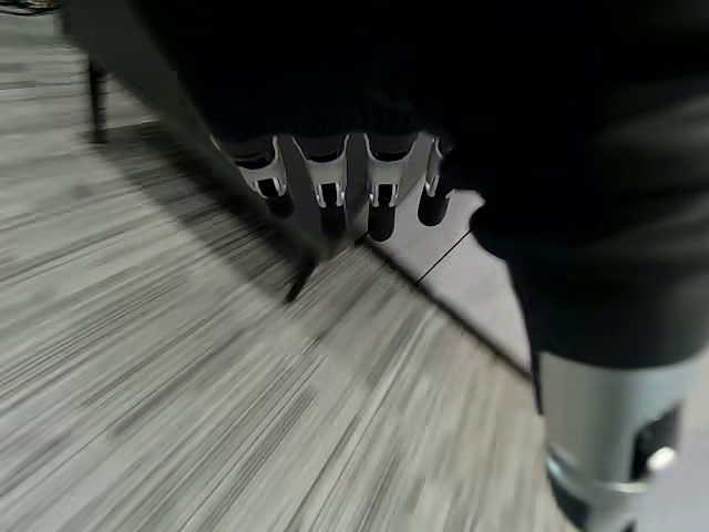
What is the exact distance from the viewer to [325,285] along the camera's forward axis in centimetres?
87.1

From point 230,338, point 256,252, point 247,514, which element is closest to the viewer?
point 247,514

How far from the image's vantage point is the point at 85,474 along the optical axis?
48.8 cm

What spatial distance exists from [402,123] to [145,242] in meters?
0.764

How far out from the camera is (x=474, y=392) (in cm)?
93.9

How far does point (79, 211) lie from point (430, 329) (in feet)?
2.769

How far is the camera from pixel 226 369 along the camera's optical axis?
64.6 cm

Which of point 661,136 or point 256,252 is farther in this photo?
point 256,252

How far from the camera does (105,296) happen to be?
2.004 feet

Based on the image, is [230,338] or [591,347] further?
[230,338]

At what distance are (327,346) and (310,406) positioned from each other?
140mm

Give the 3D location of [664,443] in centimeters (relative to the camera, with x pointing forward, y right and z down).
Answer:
(7.5, 6.7, 3.5)

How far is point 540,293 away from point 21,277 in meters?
0.768

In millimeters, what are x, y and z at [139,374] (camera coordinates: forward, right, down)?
(577, -366, 146)

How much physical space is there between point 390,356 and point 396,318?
11.8 cm

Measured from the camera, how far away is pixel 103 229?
0.666 m

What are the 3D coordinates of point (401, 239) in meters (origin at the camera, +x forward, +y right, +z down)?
(1.058, 0.129, -0.142)

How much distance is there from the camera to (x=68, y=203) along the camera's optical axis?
2.159 feet

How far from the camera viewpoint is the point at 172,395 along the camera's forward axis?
585 mm

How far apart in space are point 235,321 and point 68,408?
28.1cm

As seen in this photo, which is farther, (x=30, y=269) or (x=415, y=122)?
(x=30, y=269)

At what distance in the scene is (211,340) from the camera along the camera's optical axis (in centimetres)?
65.7

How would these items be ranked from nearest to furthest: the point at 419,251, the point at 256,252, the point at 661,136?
the point at 661,136, the point at 256,252, the point at 419,251
